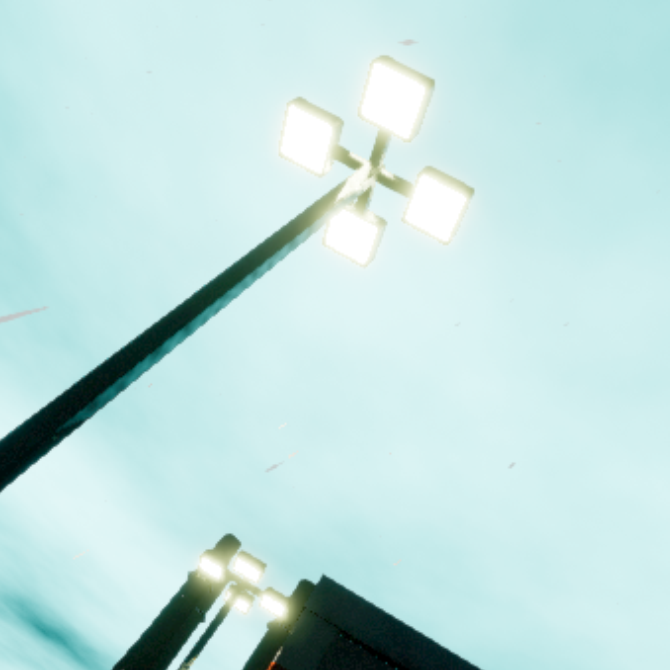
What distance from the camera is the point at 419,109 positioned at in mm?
7102

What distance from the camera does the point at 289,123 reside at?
7.99 m

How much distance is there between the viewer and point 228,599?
48.4 ft

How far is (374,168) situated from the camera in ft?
25.4

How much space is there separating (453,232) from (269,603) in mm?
11085

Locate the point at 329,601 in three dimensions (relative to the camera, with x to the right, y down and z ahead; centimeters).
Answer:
(-11, 655, 1500)

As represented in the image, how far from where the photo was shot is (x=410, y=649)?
14545mm

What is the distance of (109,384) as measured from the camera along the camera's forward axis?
448 cm

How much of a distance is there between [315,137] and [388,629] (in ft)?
38.9

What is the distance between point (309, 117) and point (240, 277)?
9.96 ft

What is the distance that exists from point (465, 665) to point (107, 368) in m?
13.5

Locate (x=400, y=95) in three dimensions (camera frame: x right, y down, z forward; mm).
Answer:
(749, -2581, 7152)

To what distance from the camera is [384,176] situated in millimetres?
7770

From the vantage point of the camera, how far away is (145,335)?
4.90 meters

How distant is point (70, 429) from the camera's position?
14.1 ft

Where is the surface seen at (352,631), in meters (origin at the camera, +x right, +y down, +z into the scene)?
(0.46, 7.12, 14.58)
